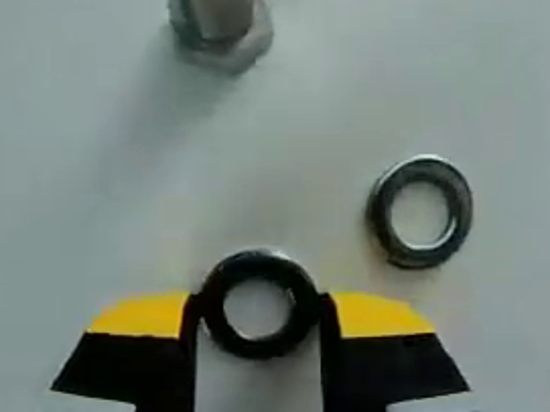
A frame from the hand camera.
Operator: Looking at this photo, what's the depth of the dark washer at (256, 303)?
Robot: 13.4 cm
Operator: What's the distance to pixel (305, 374) from the camera position?
Robot: 13.7 cm
Operator: Distance from camera to pixel (183, 195): does it exceed 20 cm? Write 1 for yes and 0 for no.
Robot: 0
